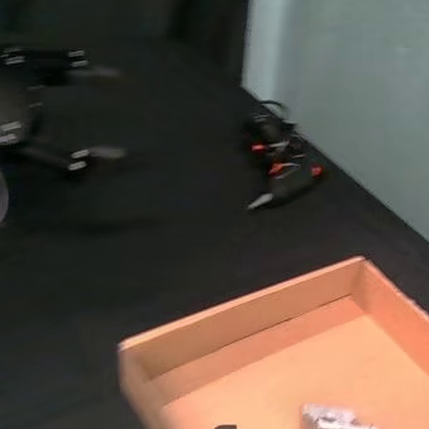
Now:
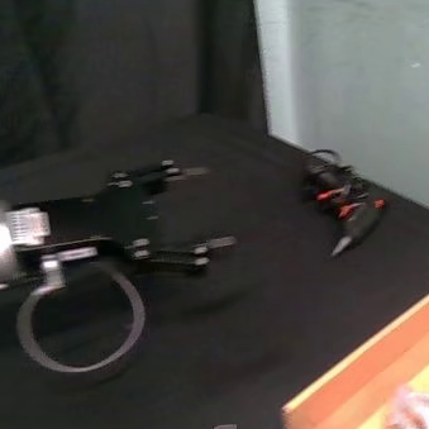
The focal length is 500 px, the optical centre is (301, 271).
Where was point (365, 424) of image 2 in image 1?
[211, 385]
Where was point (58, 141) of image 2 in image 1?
[4, 24]
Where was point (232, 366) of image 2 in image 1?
[94, 292]
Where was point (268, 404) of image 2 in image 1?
[118, 339]
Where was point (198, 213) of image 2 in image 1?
[123, 132]
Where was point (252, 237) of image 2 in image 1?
[171, 170]
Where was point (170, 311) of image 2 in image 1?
[49, 221]
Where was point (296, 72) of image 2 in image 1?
[286, 28]
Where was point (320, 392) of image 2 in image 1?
[169, 337]
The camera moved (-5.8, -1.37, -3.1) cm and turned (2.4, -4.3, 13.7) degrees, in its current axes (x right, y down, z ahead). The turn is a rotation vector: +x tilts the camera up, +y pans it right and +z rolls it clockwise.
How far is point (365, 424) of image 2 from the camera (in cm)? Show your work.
Same point in image 1: (211, 385)
Lens distortion: small
Without the rotation = (211, 385) rotated by (-2.4, 4.3, -13.7) degrees = (280, 420)
Shift in x = 280 - 365 = -85 px
Pixels from centre = 280 - 301 = -21 px
Depth = (focal length * move right - pixels from centre * move ahead) / shift = (500 * (-5.8) - (-21) * (-3.1)) / (-85) = (-2900 - 65.1) / (-85) = -2965.1 / (-85) = 34.9 cm
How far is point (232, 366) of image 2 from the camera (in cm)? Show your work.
Same point in image 1: (94, 292)
Lens distortion: small
Without the rotation = (94, 292) rotated by (-2.4, 4.3, -13.7) degrees = (149, 355)
Shift in x = 149 - 232 = -83 px
Pixels from centre = 149 - 301 = -152 px
Depth = (focal length * move right - pixels from centre * move ahead) / shift = (500 * (-5.8) - (-152) * (-3.1)) / (-83) = (-2900 - 471.2) / (-83) = -3371.2 / (-83) = 40.6 cm
